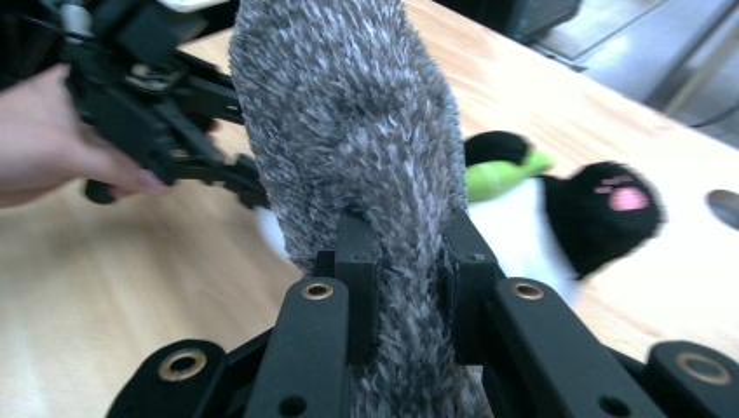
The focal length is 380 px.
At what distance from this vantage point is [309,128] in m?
0.094

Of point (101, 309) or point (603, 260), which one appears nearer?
point (603, 260)

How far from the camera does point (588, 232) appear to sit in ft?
0.573

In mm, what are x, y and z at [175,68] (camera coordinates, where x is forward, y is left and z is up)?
(234, 120, 88)

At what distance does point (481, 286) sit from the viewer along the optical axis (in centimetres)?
7.6

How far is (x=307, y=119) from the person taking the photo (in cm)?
9.4

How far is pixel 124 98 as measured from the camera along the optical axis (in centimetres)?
19.5

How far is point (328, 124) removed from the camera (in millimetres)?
93

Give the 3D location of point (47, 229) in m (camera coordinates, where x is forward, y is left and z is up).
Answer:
(0.302, 0.257, -0.015)

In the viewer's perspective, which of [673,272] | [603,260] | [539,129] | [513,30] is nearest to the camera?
[603,260]

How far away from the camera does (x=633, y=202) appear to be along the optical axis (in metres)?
0.170

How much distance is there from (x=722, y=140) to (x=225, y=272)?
169.4 centimetres

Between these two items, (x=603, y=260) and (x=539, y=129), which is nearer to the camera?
(x=603, y=260)

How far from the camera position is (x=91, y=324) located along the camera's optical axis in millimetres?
256

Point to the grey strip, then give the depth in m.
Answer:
(366, 157), 0.088 m

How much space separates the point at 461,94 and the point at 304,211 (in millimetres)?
361

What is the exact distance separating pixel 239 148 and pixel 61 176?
157mm

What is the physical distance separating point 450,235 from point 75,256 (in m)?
0.317
